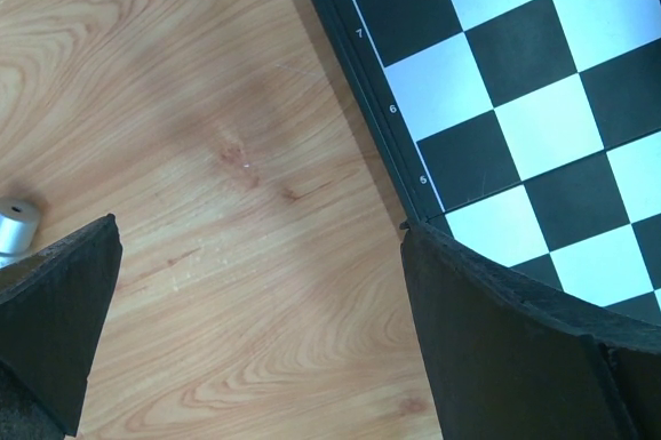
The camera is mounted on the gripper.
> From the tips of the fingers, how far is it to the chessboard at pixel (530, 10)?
14.6 centimetres, roughly.
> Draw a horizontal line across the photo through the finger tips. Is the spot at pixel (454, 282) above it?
No.
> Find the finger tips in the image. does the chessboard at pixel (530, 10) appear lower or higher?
The chessboard at pixel (530, 10) is higher in the image.
